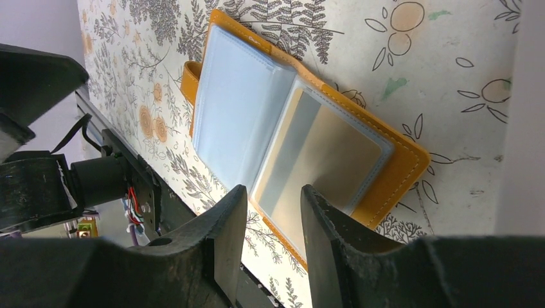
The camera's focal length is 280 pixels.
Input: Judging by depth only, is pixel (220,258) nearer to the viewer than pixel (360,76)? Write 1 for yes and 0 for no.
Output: 1
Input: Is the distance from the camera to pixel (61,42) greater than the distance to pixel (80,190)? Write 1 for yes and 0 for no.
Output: 1
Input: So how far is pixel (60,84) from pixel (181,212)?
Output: About 8 in
